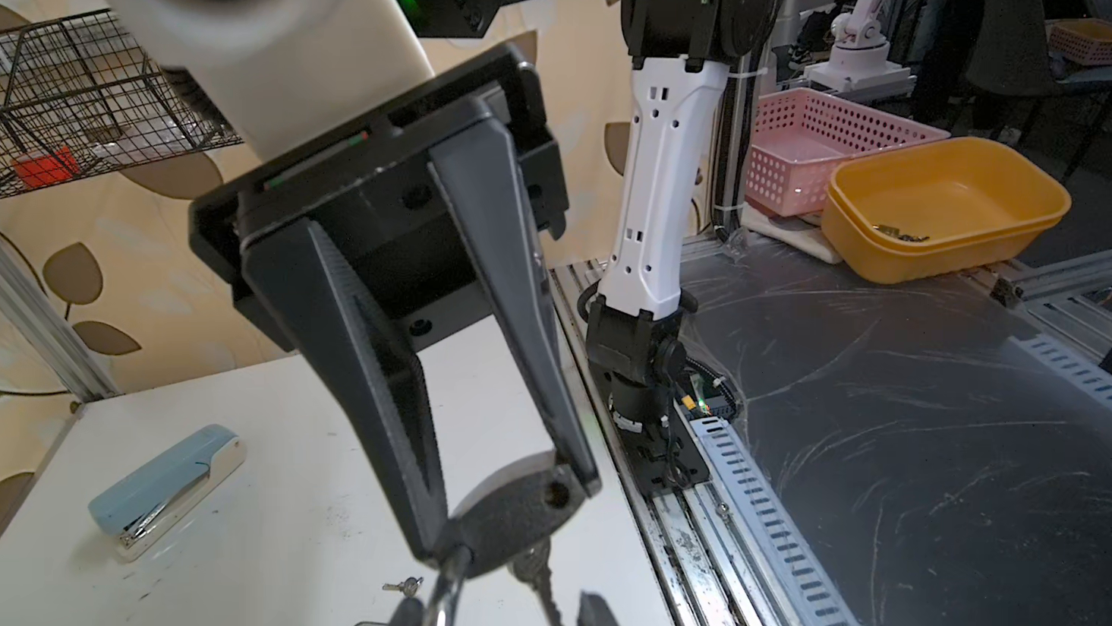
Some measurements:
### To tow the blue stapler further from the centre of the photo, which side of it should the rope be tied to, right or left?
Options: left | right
left

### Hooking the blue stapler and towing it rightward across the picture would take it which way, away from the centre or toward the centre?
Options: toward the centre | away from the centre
toward the centre

